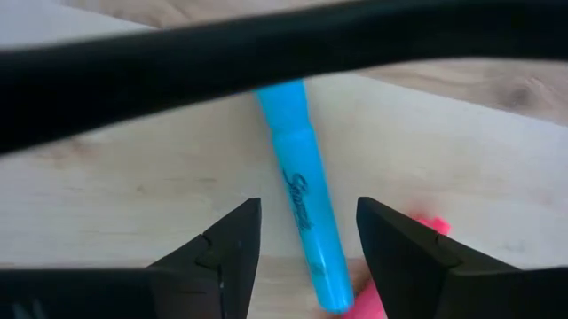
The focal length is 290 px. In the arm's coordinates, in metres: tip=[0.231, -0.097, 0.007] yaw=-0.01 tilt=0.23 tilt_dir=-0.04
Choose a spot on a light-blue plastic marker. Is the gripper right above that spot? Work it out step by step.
Light-blue plastic marker: pixel (282, 97)
Spot straight below the gripper: (307, 204)
Offset right in the image: about -0.008 m
Offset up in the image: about 0.042 m
Image right, in the arm's axes = (cos(yaw), sin(yaw)) = (cos(-0.01), sin(-0.01)) = (1.000, -0.010)
Image up, in the arm's axes = (-sin(yaw), cos(yaw)) = (0.010, 1.000)
Move = offset right * image right + offset up * image up = -0.008 * (1.000, -0.010) + 0.042 * (0.010, 1.000) = (-0.008, 0.042) m
Target = tip + move = (0.231, -0.097) + (-0.008, 0.042) = (0.223, -0.055) m
Distance to move = sqrt((-0.008)^2 + 0.042^2) = 0.043 m
Lined up (within 0.02 m)? 0.043 >= 0.02, so no
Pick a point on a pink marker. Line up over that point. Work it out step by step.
Pink marker: pixel (367, 306)
Spot straight below the gripper: (307, 204)
Offset right in the image: about 0.035 m
Offset up in the image: about -0.066 m
Image right, in the arm's axes = (cos(yaw), sin(yaw)) = (cos(-0.01), sin(-0.01)) = (1.000, -0.010)
Image up, in the arm's axes = (-sin(yaw), cos(yaw)) = (0.010, 1.000)
Move = offset right * image right + offset up * image up = 0.035 * (1.000, -0.010) + (-0.066) * (0.010, 1.000) = (0.034, -0.066) m
Target = tip + move = (0.231, -0.097) + (0.034, -0.066) = (0.265, -0.163) m
Distance to move = sqrt(0.034^2 + (-0.066)^2) = 0.074 m
Lined up before moving (within 0.02 m)? 0.074 >= 0.02, so no
